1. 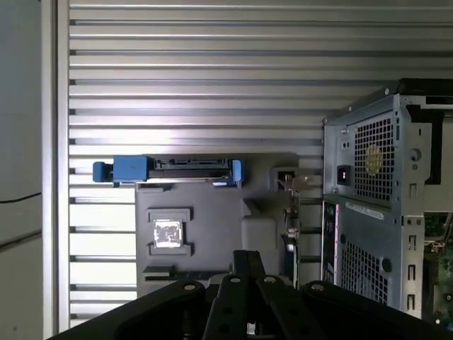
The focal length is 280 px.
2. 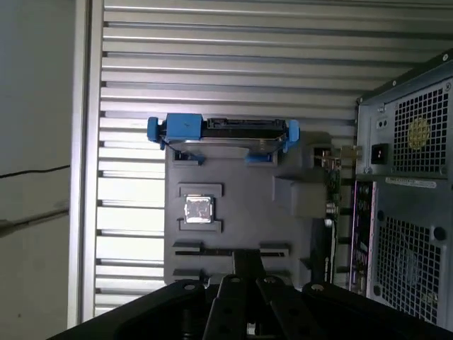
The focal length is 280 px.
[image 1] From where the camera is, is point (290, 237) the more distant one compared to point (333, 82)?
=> No.
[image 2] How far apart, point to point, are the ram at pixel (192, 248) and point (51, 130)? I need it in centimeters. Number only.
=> 111.9
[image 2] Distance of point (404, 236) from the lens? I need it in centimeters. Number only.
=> 25.9
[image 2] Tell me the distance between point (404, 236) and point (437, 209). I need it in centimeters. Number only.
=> 4.8
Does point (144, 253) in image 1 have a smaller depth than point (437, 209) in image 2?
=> No.
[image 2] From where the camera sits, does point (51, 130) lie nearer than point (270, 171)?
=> No.
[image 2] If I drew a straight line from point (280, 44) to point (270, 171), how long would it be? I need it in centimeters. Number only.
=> 16.8
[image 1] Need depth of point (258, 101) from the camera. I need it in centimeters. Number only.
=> 37.2
